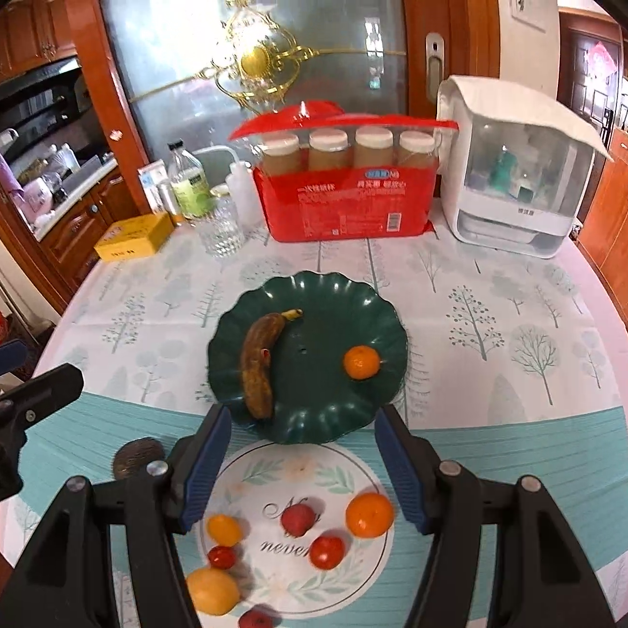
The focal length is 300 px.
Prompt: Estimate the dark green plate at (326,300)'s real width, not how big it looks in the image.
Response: 9.5 inches

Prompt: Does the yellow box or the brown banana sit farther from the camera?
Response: The yellow box

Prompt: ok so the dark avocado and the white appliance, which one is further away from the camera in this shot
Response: The white appliance

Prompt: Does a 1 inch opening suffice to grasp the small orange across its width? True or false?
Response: False

